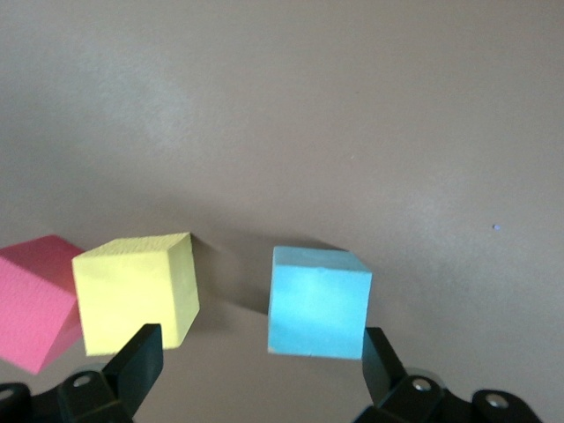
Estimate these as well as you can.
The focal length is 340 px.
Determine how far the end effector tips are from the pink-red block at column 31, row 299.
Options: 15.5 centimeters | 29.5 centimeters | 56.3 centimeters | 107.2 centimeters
15.5 centimeters
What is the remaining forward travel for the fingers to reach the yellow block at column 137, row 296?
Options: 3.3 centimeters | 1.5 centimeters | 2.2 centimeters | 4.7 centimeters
4.7 centimeters
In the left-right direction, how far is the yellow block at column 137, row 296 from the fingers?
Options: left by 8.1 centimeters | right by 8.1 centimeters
left by 8.1 centimeters
